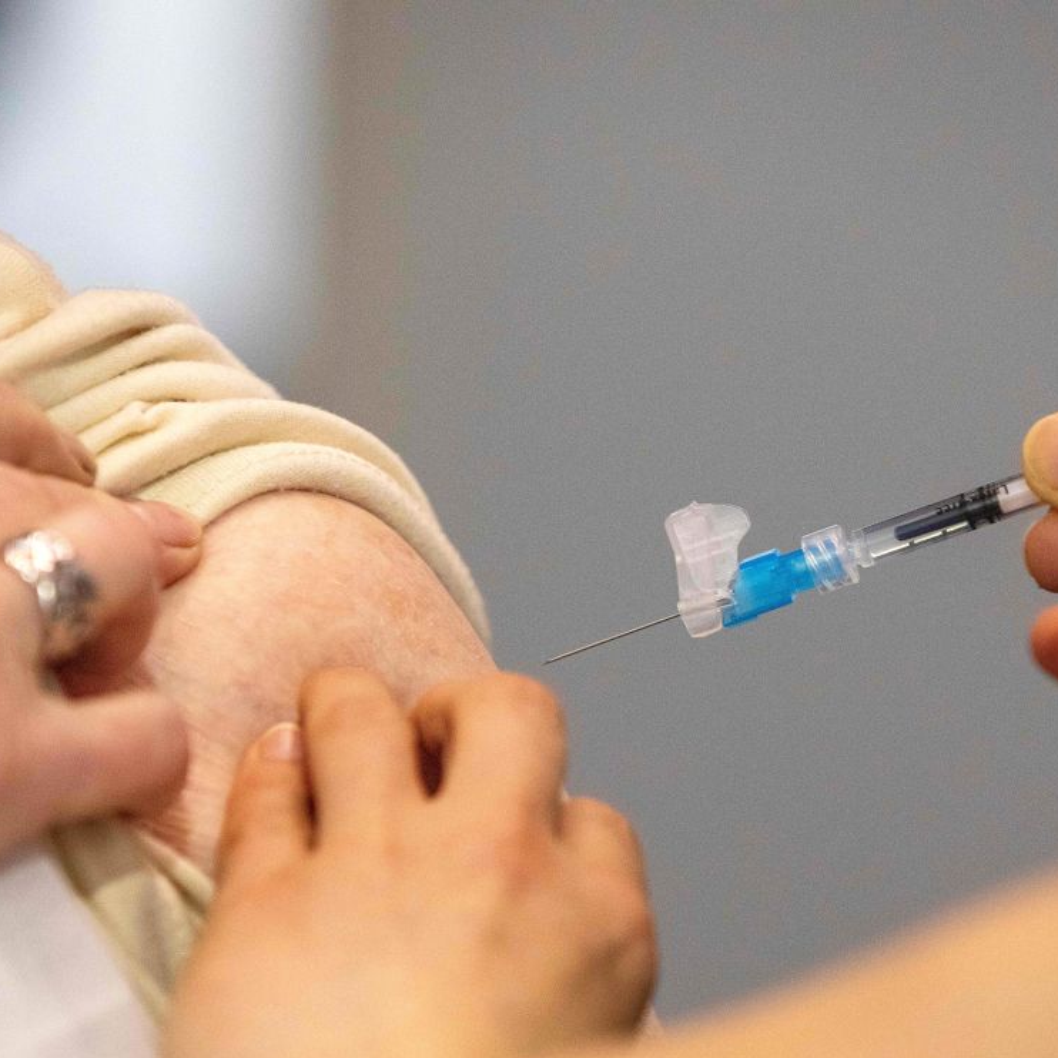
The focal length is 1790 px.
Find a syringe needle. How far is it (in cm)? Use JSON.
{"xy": [609, 638], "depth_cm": 37.2}
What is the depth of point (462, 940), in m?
0.23
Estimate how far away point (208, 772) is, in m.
0.29
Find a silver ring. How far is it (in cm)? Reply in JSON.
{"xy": [54, 591], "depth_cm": 26.3}
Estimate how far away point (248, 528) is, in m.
0.32
